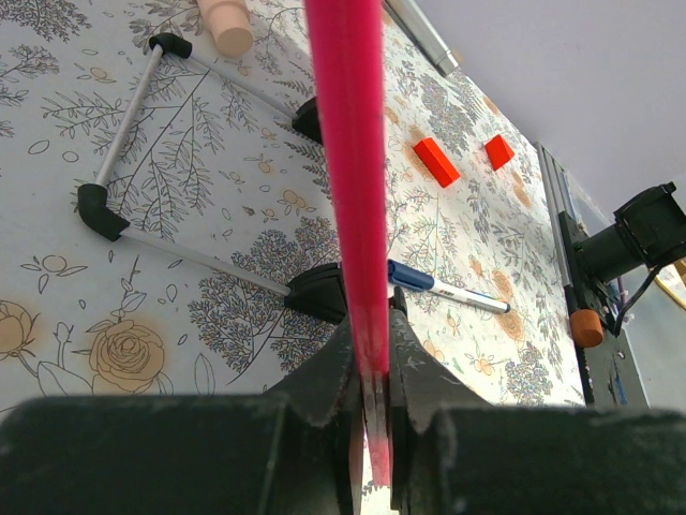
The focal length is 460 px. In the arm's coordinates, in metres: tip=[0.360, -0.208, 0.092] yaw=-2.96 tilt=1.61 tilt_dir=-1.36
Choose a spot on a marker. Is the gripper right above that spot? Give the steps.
Marker: pixel (408, 278)
Going straight down, the gripper lands at: (250, 410)
Offset right in the picture ≈ 0.089 m
Offset up in the picture ≈ 0.117 m
Picture right, in the arm's axes = (cos(yaw), sin(yaw)) = (cos(-2.96), sin(-2.96)) = (-0.984, -0.181)
Picture up, in the arm's axes = (-sin(yaw), cos(yaw)) = (0.181, -0.984)
Move = offset right * picture right + offset up * picture up = 0.089 * (-0.984, -0.181) + 0.117 * (0.181, -0.984) = (-0.066, -0.131) m
Target = tip + move = (0.360, -0.208) + (-0.066, -0.131) = (0.294, -0.339) m
Length of the move = sqrt((-0.066)^2 + (-0.131)^2) = 0.147 m
Lined up (within 0.02 m)? 0.147 >= 0.02, so no
